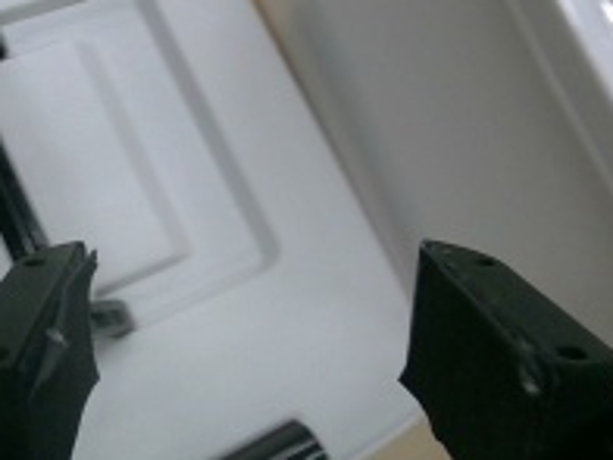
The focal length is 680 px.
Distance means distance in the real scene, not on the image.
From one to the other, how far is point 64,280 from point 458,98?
5.05 inches

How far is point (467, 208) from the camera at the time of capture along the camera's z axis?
198 mm

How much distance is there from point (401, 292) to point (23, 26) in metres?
0.15

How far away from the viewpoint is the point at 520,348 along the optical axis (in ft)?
0.26

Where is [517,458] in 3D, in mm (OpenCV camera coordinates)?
(23, 25, 78)

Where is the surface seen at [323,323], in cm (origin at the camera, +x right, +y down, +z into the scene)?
(0.5, 2.9, 21.3)

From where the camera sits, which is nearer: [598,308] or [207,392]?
[598,308]

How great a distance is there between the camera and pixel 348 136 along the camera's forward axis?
0.776 ft

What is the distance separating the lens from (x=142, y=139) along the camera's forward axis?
0.693 feet

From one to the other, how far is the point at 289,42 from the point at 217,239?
0.09 metres

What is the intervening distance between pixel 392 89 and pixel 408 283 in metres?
0.06

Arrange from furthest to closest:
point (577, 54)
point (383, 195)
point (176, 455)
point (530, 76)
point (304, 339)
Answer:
point (383, 195) → point (304, 339) → point (176, 455) → point (530, 76) → point (577, 54)

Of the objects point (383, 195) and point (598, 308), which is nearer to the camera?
point (598, 308)

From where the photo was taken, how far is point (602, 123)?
0.460 ft

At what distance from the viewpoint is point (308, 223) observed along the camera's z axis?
0.22 metres

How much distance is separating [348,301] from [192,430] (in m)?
0.06

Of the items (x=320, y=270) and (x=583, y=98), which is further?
(x=320, y=270)

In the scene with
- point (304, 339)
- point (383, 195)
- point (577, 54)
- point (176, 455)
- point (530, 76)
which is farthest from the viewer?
point (383, 195)

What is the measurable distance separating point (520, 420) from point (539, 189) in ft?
0.34

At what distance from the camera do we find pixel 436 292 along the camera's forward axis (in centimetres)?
9.7

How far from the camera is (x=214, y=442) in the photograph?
0.623ft

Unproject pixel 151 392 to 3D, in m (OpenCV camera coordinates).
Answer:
(-0.044, 0.046, 0.187)

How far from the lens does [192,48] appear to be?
0.23m
